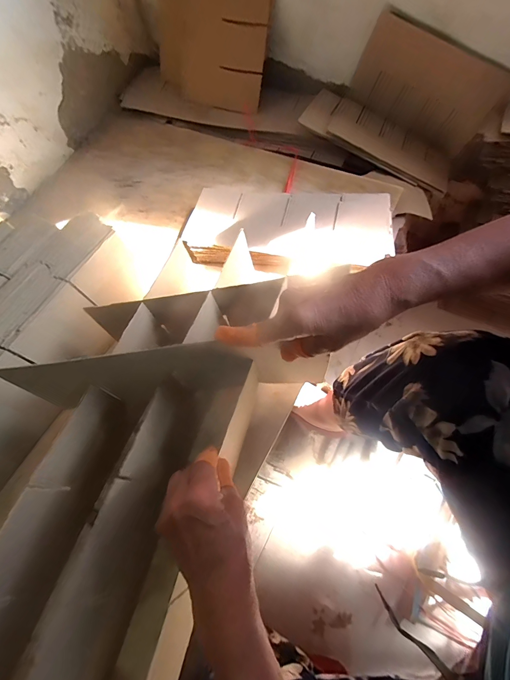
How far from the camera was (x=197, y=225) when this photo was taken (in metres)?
0.606

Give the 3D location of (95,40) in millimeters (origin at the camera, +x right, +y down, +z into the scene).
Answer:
(-353, -661, 699)

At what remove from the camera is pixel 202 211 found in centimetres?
60.1

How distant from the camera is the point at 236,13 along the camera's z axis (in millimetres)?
636

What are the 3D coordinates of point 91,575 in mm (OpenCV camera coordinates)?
(-165, 237, 319)

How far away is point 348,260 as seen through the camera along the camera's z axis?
55.3 centimetres

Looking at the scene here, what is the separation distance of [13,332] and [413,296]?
46.2cm

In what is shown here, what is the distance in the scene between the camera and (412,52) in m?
0.616

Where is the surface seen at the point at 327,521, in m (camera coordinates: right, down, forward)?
(0.157, 0.396, 0.691)

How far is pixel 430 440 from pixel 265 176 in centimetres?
58.4

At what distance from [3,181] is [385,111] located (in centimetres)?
87.1

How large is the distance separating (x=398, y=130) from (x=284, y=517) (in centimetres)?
92.4

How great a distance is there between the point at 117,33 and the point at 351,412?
97.0 cm

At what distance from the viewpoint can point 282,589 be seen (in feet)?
2.104

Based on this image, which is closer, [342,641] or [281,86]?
[342,641]

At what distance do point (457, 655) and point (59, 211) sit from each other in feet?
3.802

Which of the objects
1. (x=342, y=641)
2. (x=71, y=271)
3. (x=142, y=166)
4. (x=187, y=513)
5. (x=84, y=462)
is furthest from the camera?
(x=142, y=166)

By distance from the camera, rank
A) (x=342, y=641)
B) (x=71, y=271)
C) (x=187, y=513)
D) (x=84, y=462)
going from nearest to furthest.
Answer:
(x=187, y=513) < (x=84, y=462) < (x=71, y=271) < (x=342, y=641)

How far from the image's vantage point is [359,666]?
0.579 m

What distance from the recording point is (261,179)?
66.1cm

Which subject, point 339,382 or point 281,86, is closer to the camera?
point 339,382

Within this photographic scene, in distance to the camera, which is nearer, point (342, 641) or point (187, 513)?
point (187, 513)

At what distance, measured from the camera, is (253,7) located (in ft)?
2.058
